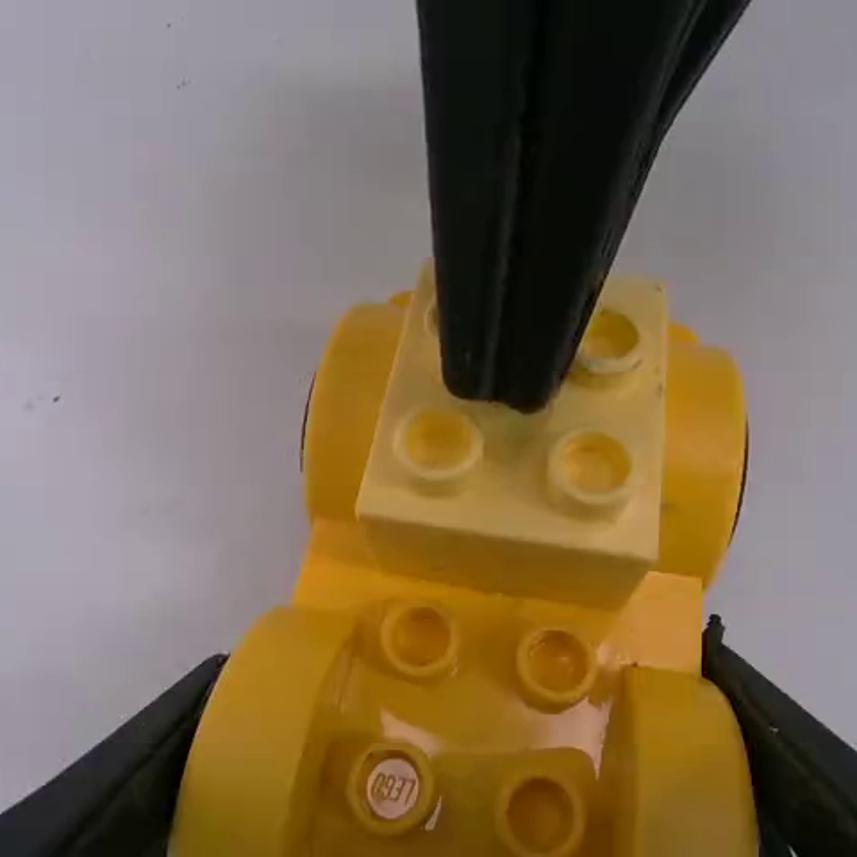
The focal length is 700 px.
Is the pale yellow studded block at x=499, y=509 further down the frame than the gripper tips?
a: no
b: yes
a
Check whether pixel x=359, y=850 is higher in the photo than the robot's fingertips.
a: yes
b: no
b
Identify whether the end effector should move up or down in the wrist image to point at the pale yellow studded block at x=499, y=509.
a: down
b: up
b
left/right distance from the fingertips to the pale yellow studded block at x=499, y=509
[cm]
right by 0.4 cm
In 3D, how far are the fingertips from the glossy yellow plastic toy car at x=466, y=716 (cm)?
1.8 cm
